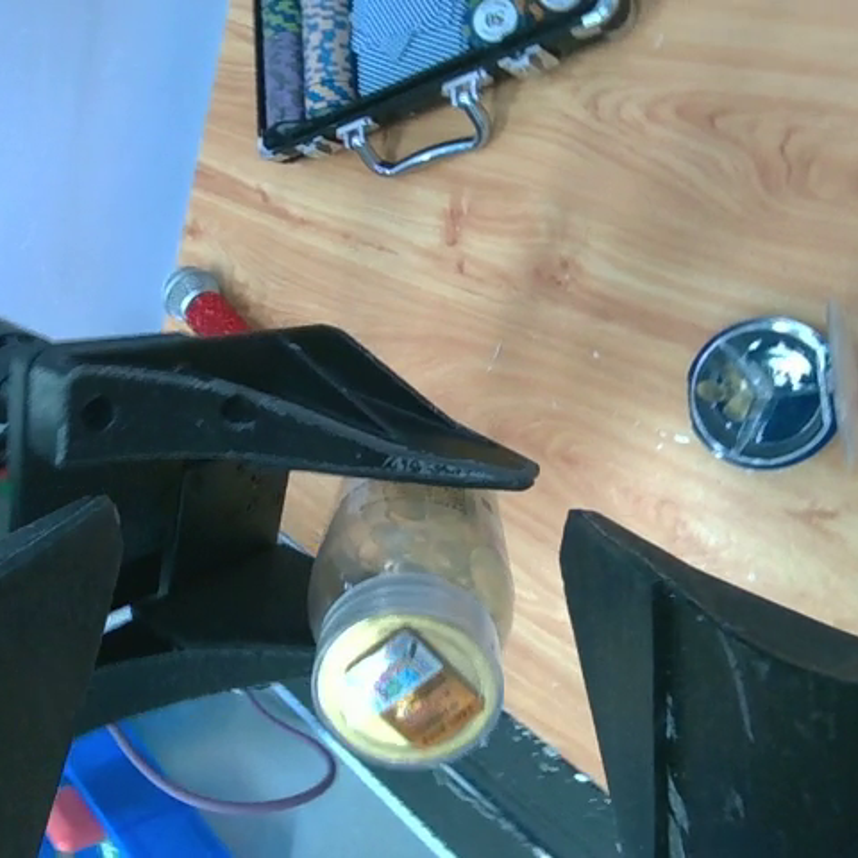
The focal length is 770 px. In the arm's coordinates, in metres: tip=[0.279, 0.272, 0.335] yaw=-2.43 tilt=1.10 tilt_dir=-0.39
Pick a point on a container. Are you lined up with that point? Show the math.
Container: at (410, 594)
Going straight down, the gripper lands at: (782, 475)
Error right in the picture ≈ 0.004 m
Error up in the picture ≈ -0.017 m
Picture right, in the arm's axes = (cos(yaw), sin(yaw)) = (cos(-2.43), sin(-2.43)) = (-0.757, -0.653)
Picture up, in the arm's axes = (-sin(yaw), cos(yaw)) = (0.653, -0.757)
Move = error right * picture right + error up * picture up = 0.004 * (-0.757, -0.653) + (-0.017) * (0.653, -0.757) = (-0.014, 0.010) m
Goal = tip + move = (0.279, 0.272) + (-0.014, 0.010) = (0.265, 0.282) m
Length of the move = sqrt((-0.014)^2 + 0.010^2) = 0.017 m
Lined up (within 0.02 m)? 0.017 < 0.02, so yes
